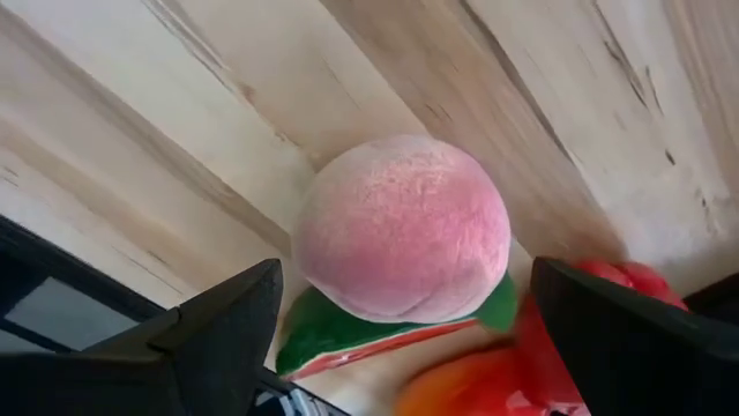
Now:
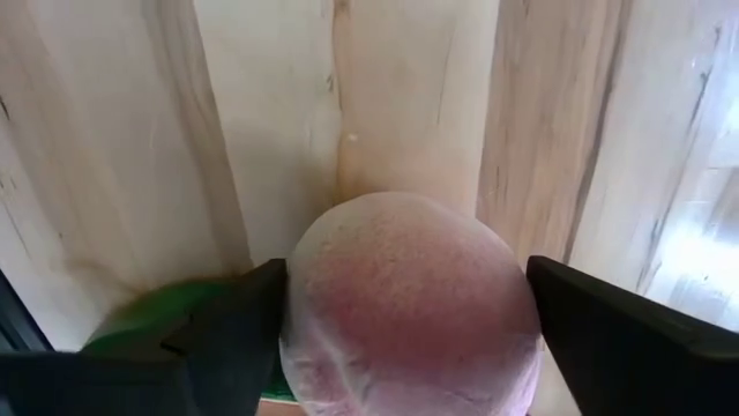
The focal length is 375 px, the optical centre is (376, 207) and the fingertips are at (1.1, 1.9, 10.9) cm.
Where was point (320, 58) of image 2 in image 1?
[263, 128]
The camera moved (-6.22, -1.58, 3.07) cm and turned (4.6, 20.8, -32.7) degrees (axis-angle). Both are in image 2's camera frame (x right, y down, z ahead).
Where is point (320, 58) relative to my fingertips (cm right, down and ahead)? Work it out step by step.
Match in image 1: (263, 128)
Lens distortion: small
Without the rotation = (263, 128) rotated by (-4.6, -20.8, 32.7) degrees = (169, 50)
Shift in x = 169 - 320 = -151 px
Pixels from centre = 169 - 376 = -207 px
Depth = (focal length * move right - pixels from centre * move ahead) / shift = (375 * (-6.22) - (-207) * 3.07) / (-151) = (-2332.5 - (-635.49)) / (-151) = -1697.01 / (-151) = 11.2 cm
Right of the camera = (x - centre x) * depth / focal length = (320 - 376) * 11.2 / 375 = -1.7 cm
Down from the camera = (y - centre y) * depth / focal length = (58 - 207) * 11.2 / 375 = -4.5 cm
Offset = (right, down, depth) - fingertips = (-1.7, -4.5, 11.2) - (1.1, 1.9, 10.9) = (-2.8, -6.4, 0.3) cm
Would the fingertips close on that exact spot? no
